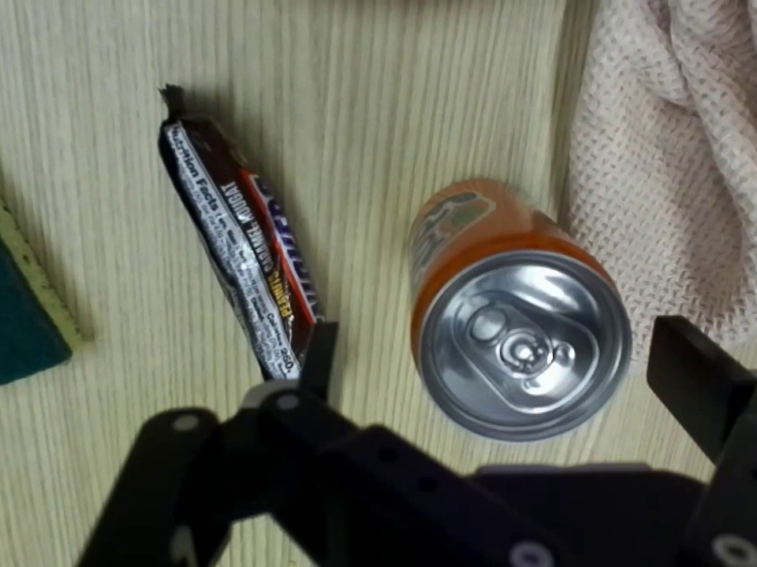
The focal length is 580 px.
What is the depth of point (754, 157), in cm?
18.9
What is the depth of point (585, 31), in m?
0.217
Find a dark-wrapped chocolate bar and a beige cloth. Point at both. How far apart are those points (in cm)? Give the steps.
Dark-wrapped chocolate bar: at (236, 215), depth ≈ 21.8 cm
Beige cloth: at (731, 128), depth ≈ 18.8 cm
Difference across the image ≈ 17.1 cm
Depth difference = 21.8 - 18.8 = 3.0 cm
Distance = √(difference across the image² + depth difference²) = √(17.1² + 3.0²) = 17.4 cm
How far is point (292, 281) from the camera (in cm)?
23.2
